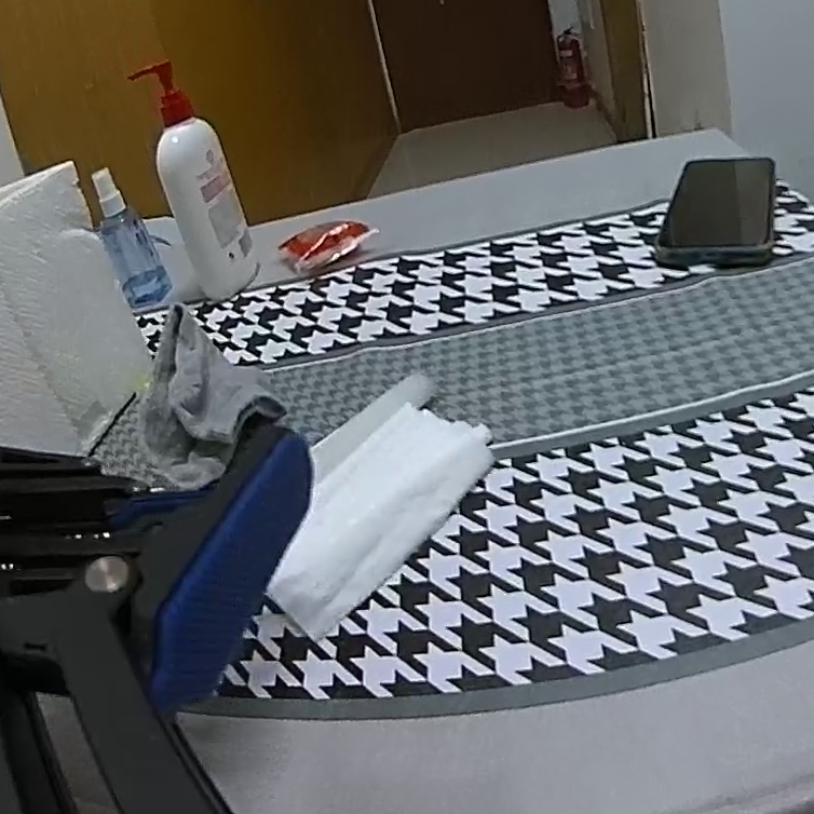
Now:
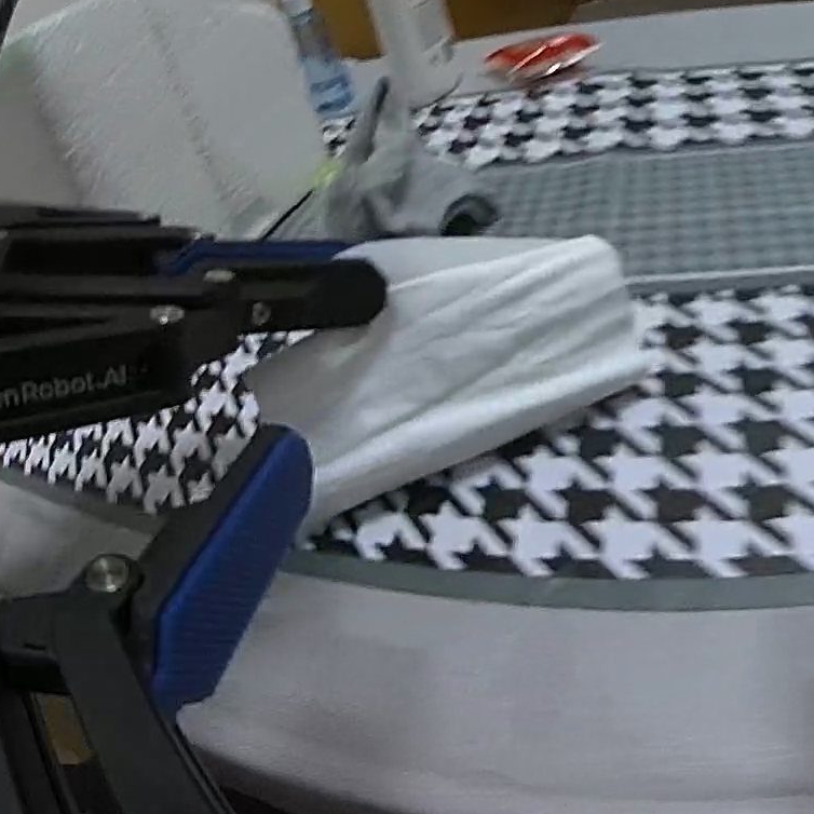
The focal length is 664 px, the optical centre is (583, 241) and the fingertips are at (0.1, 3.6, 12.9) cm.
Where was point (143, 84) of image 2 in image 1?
out of view
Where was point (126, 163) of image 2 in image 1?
out of view
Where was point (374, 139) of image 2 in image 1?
[175, 359]
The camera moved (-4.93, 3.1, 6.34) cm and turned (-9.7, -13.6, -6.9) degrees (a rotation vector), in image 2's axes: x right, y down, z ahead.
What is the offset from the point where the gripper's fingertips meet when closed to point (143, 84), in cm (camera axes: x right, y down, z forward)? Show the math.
In image 1: out of view, so can't triangulate
Depth by eye ≈ 25.4 cm
Right of the camera ≈ -20.6 cm
Down from the camera ≈ -7.4 cm
From the fingertips = (right, down, depth) − fingertips = (-20.6, -7.4, 25.4) − (0.1, 3.6, 12.9) = (-20.7, -11.0, 12.5) cm
Between the fingers? no
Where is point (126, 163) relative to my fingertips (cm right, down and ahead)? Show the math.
In image 1: out of view, so can't triangulate
Depth by eye ≈ 24.8 cm
Right of the camera ≈ -20.8 cm
Down from the camera ≈ -3.6 cm
From the fingertips = (right, down, depth) − fingertips = (-20.8, -3.6, 24.8) − (0.1, 3.6, 12.9) = (-20.9, -7.2, 11.9) cm
Between the fingers? no
